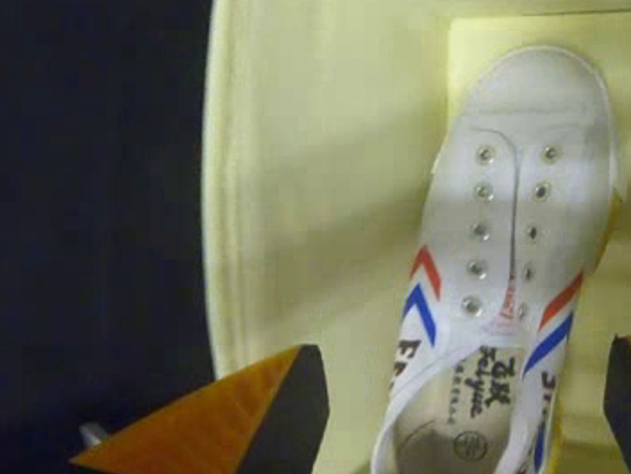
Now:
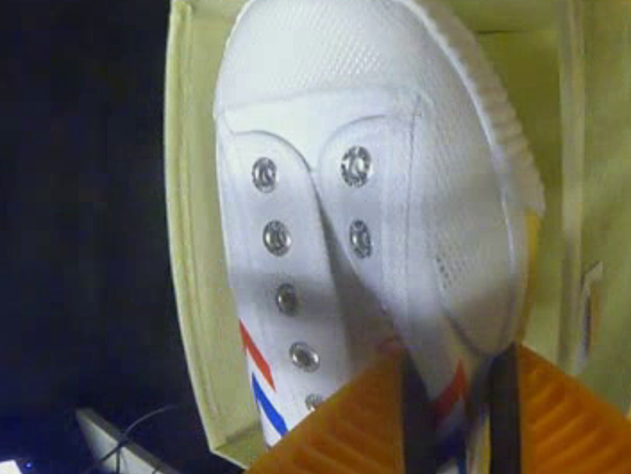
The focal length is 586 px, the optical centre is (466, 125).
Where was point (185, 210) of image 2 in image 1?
[231, 243]
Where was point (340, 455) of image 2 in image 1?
on the gripper
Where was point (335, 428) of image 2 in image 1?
on the gripper
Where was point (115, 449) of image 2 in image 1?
hidden
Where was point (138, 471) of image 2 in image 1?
out of view
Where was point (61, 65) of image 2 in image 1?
[77, 50]
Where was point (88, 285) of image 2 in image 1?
[98, 295]
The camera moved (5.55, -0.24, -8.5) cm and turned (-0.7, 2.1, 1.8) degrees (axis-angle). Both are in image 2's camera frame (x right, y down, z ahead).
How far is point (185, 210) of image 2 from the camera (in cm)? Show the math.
Same point in image 1: (231, 243)
Lens distortion: too large to triangulate
Estimated depth ~ 26.4 cm
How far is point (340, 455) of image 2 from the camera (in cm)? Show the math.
Same point in image 1: it moves with the camera, so can't triangulate
Estimated depth ~ 9.2 cm
